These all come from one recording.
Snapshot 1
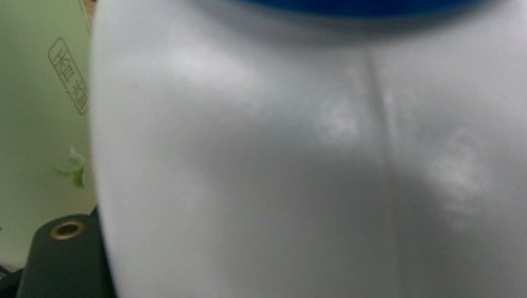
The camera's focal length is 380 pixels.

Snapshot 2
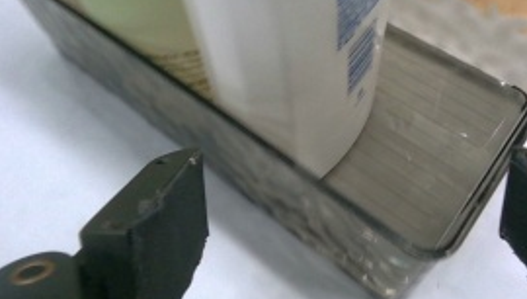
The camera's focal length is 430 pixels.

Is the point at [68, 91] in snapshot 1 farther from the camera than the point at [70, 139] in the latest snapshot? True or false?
False

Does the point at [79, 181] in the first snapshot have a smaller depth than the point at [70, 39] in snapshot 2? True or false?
True

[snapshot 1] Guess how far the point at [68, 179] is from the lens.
Roughly 9.2 centimeters

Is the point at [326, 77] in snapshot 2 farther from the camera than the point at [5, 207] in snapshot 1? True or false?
True

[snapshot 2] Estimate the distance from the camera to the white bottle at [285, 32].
Roughly 12.3 centimeters

